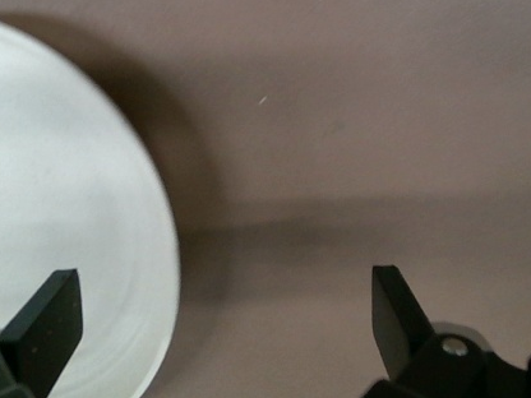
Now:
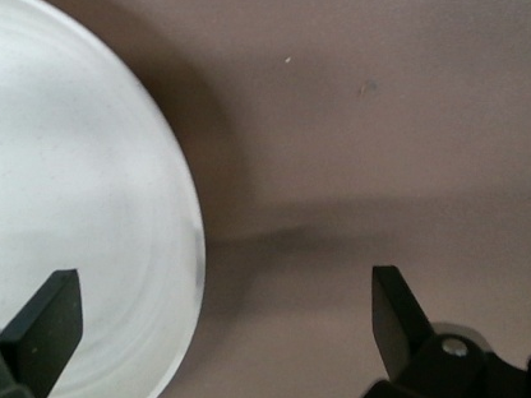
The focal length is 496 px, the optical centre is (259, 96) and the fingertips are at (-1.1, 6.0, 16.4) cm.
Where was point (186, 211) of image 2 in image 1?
[164, 219]
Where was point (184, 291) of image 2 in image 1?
[165, 290]
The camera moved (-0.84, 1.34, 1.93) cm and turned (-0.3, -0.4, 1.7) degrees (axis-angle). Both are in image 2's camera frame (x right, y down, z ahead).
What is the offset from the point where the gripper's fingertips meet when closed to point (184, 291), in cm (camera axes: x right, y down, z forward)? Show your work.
Same point in image 1: (165, 290)
Lens distortion: small
Without the rotation = (165, 290) rotated by (0.3, 0.4, -1.7) degrees = (175, 289)
Disparity in x = 175 − 184 = -9 px, too small to triangulate
Estimated depth ≈ 19.0 cm
Right of the camera = (x − centre x) × depth ÷ focal length = (184 − 259) × 19.0 ÷ 496 = -2.9 cm
Down from the camera = (y − centre y) × depth ÷ focal length = (291 − 96) × 19.0 ÷ 496 = 7.5 cm
Offset = (right, down, depth) − fingertips = (-2.9, 7.5, 19.0) − (-1.1, 6.0, 16.4) = (-1.8, 1.5, 2.6) cm
Would the fingertips close on that exact spot? no
